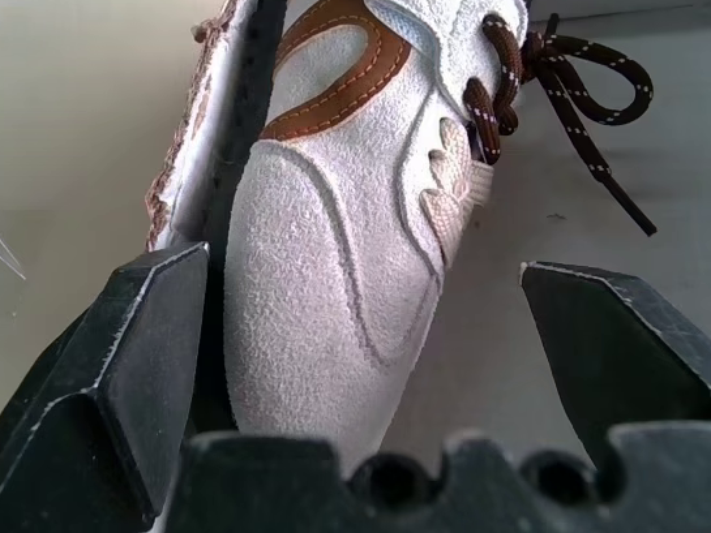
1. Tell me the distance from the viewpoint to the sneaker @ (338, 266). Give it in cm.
9.5 centimeters
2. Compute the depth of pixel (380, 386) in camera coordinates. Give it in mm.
99 millimeters
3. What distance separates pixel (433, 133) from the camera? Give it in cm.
10.6 centimeters
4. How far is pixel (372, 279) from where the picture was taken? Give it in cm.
9.7 centimeters
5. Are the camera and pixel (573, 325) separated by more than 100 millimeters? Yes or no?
no
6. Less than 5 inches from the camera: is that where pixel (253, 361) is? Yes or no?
yes
